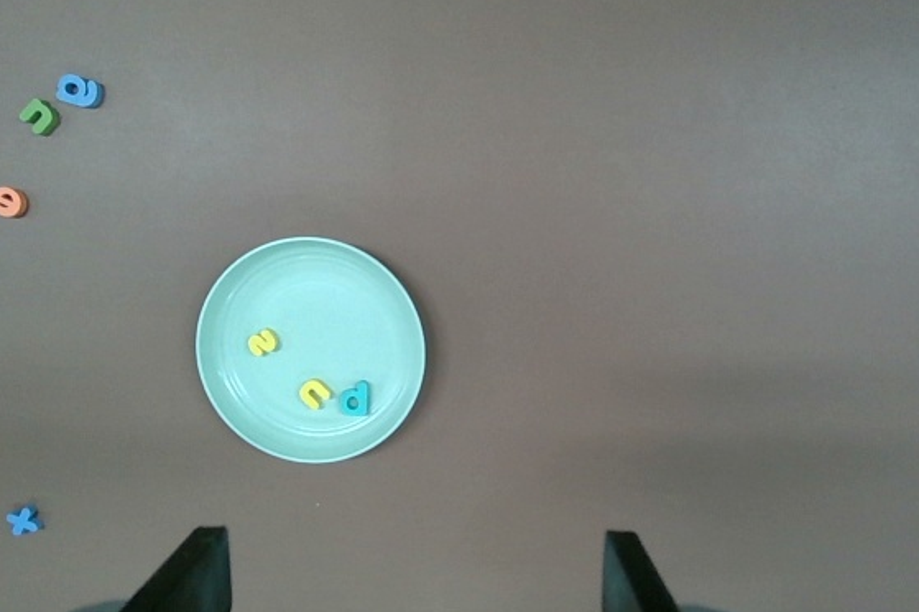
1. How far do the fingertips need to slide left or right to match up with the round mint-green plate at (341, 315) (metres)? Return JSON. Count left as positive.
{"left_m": 0.094}
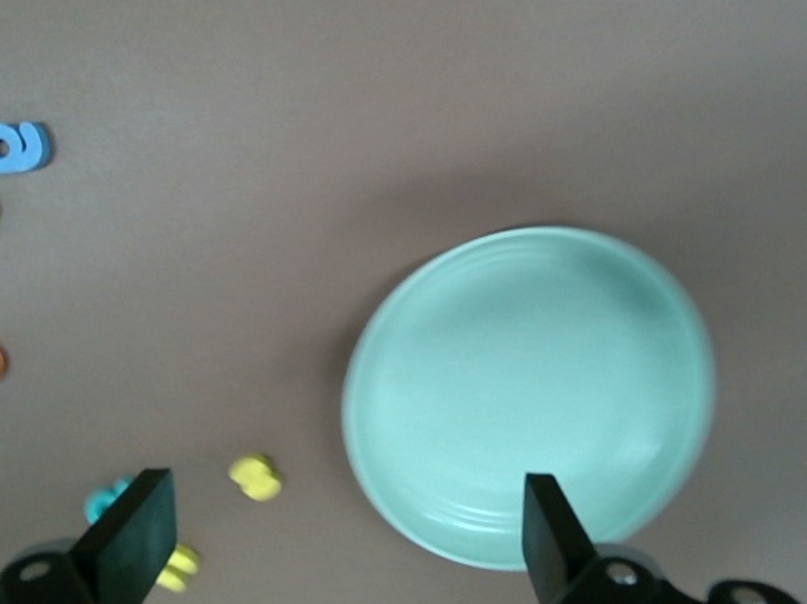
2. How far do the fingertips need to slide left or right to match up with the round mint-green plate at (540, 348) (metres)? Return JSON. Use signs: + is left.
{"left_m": -0.095}
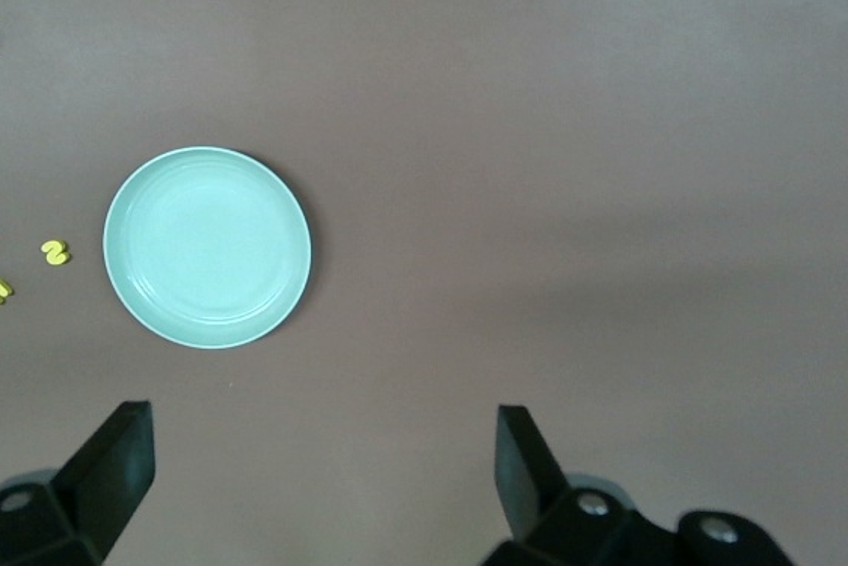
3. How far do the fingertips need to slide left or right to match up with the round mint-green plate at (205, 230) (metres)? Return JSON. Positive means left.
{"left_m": 0.146}
